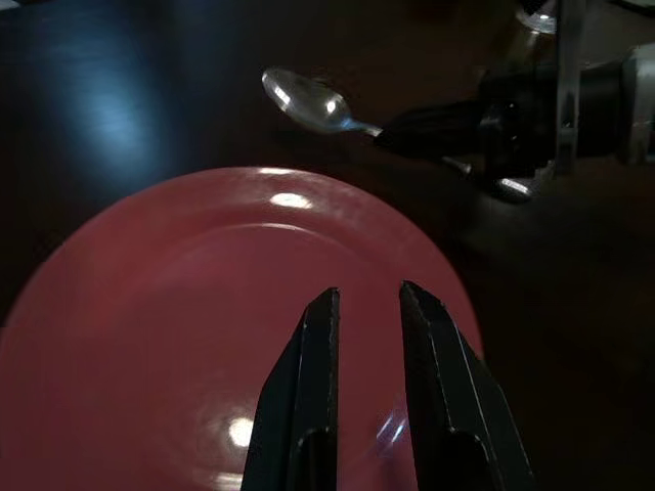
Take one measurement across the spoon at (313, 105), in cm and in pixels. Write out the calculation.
Real size ≈ 7.8 cm
Endpoints: (263, 75), (355, 130)
Size in the image = √((355 - 263)² + (130 - 75)²) = 107 px
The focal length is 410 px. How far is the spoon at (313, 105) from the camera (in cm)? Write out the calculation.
Depth = focal length · real size / size in the image = 410 · 7.8 / 107 = 29.9 cm
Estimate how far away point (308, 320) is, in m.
0.089
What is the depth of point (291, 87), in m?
0.293
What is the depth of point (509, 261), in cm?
26.3
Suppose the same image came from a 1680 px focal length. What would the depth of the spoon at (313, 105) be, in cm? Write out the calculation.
Depth = focal length · real size / size in the image = 1680 · 7.8 / 107 = 122.5 cm
